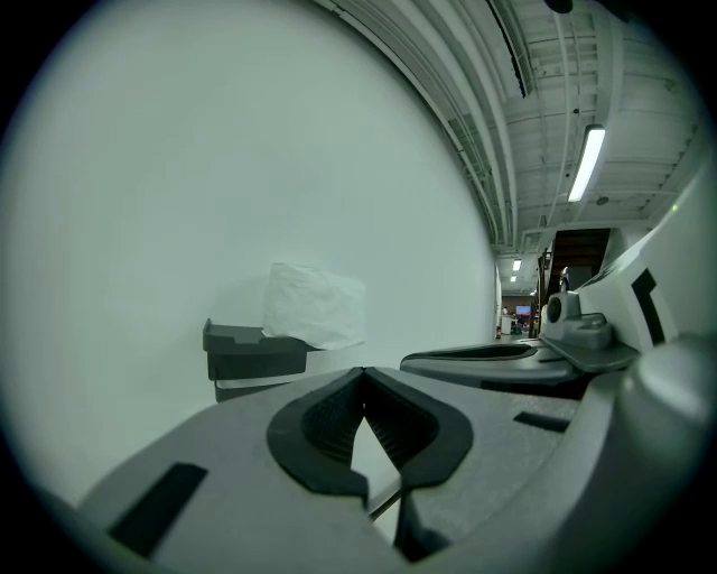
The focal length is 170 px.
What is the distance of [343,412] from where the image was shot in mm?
79

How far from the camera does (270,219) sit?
0.860 ft

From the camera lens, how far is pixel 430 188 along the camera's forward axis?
2.449 ft

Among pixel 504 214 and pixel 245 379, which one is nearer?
pixel 245 379

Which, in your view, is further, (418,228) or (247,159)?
(418,228)

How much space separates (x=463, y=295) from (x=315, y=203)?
1.169 m

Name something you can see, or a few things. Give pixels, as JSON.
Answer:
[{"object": "roll", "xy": [316, 304]}]

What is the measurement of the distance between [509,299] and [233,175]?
741.0 centimetres

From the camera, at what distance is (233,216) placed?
0.722 ft

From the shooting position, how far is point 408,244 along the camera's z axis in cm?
56.5

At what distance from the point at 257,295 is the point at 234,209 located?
14.5 centimetres

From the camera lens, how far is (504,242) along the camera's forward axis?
260.4cm

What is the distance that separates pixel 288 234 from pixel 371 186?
0.961ft

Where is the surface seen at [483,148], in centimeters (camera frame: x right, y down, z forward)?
(110.3, -122.9, 105.6)

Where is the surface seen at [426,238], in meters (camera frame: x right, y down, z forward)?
(0.279, -0.201, 0.670)

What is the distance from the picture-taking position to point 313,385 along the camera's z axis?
0.080 meters

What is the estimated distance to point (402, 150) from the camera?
0.577 m
